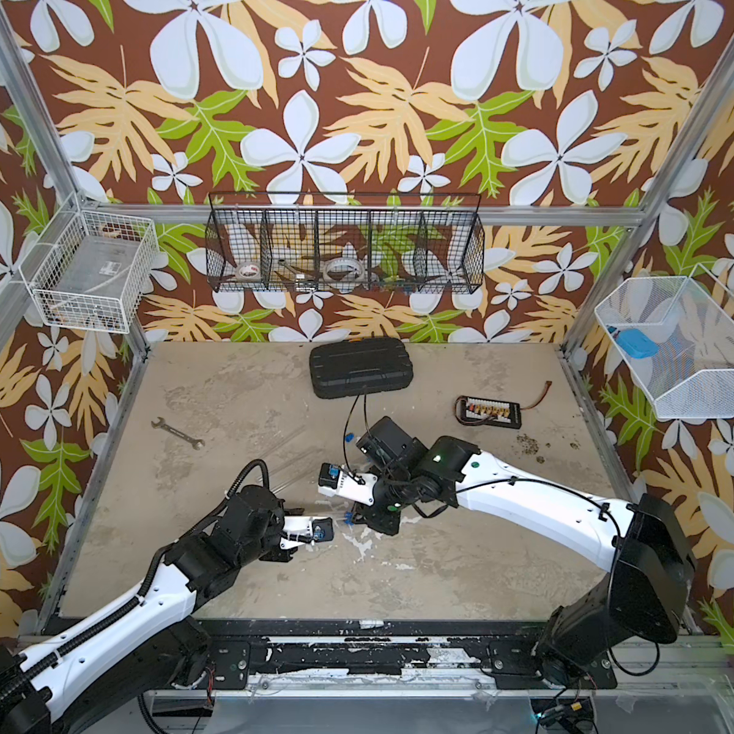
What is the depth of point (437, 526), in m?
0.914
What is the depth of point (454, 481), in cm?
55.0
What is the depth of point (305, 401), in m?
1.114
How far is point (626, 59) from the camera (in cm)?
75.5
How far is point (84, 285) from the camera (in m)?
0.842
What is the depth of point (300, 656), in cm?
76.7
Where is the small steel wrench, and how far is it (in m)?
(161, 423), 1.074 m
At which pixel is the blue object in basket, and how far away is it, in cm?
(637, 344), 87.2 cm
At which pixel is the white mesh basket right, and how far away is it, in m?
(698, 355), 0.826 m
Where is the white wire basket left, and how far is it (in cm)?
(90, 267), 87.0 cm
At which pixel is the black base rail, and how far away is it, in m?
(356, 656), 0.770 m
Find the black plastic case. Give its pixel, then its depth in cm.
(353, 366), 110.2 cm
